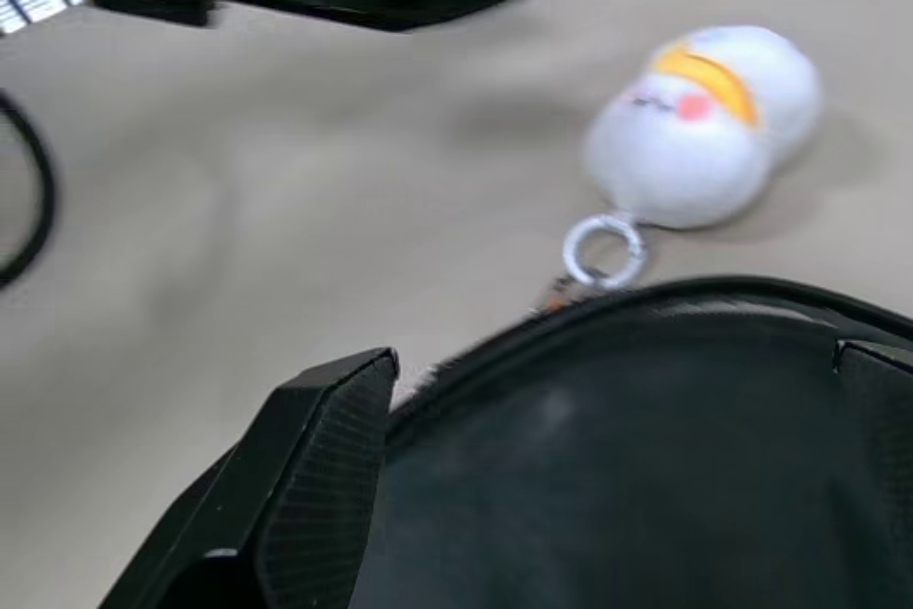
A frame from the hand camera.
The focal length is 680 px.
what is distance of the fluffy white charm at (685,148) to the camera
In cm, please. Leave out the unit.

18

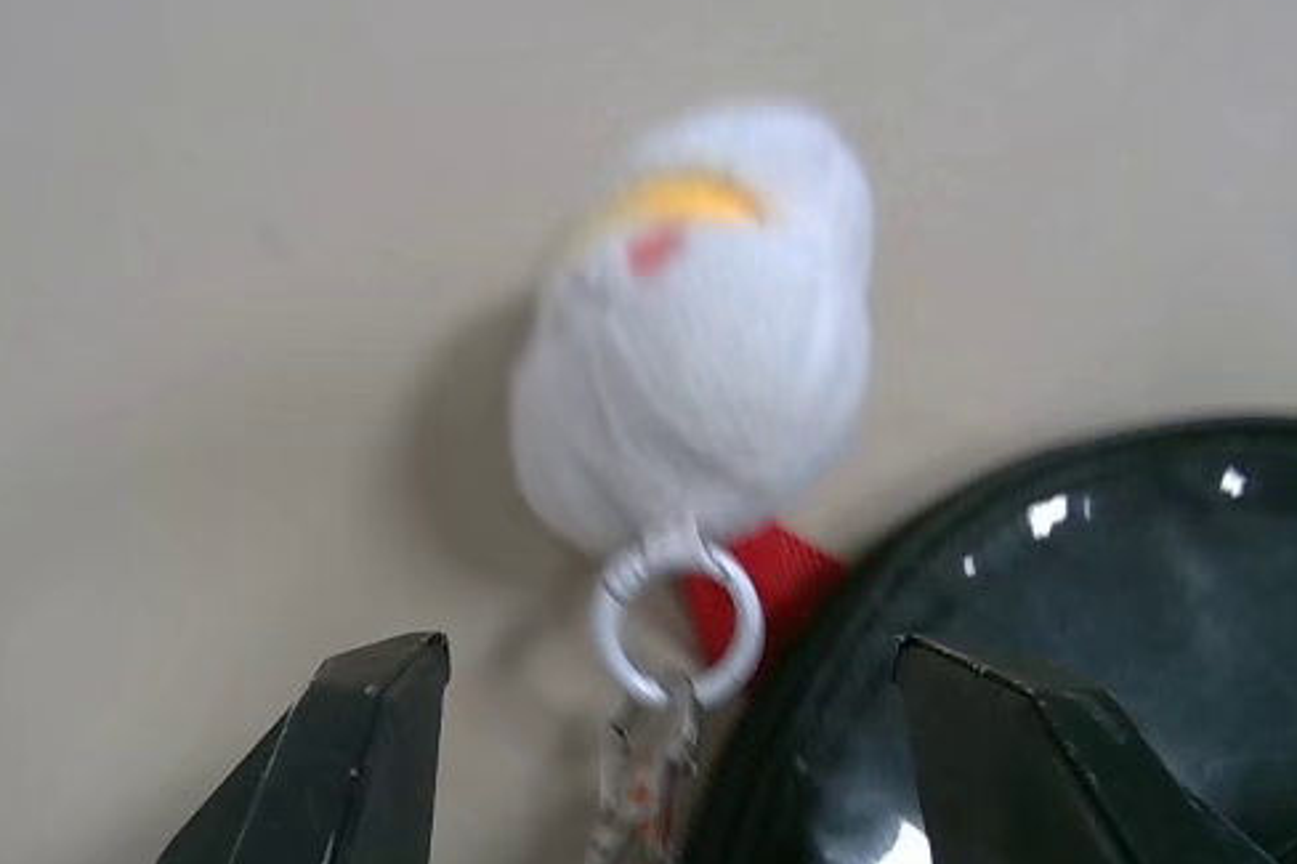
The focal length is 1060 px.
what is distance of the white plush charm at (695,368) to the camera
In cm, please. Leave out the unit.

12

